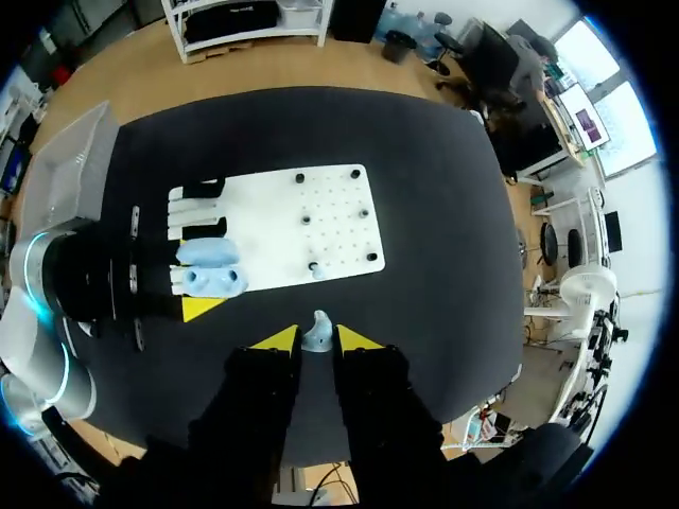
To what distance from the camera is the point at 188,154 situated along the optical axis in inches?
11.24

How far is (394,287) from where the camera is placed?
307 millimetres

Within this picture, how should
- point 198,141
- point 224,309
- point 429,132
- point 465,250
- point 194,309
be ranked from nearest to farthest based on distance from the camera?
1. point 194,309
2. point 224,309
3. point 198,141
4. point 465,250
5. point 429,132

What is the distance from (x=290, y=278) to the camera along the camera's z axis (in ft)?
0.929

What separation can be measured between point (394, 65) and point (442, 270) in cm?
189.2

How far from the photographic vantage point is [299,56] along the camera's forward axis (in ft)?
4.025

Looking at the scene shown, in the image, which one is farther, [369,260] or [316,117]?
[316,117]

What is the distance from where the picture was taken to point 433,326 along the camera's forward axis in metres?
0.309

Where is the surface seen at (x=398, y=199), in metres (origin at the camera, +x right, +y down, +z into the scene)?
(0.111, -0.073, 0.327)

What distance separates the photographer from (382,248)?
312mm

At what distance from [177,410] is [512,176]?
2189mm

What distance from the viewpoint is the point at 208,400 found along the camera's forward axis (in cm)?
24.1

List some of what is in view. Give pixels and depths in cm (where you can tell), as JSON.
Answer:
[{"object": "open case", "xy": [213, 268], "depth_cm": 14.7}, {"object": "board", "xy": [319, 223], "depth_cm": 29.9}, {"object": "small light blue earbud", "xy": [316, 332]}]

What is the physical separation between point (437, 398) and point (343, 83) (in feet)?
5.495

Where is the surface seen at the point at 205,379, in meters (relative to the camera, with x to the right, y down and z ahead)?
(-0.171, 0.188, 0.246)

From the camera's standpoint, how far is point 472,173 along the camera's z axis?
14.44 inches

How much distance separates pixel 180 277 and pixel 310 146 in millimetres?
266

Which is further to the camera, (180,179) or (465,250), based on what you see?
(465,250)
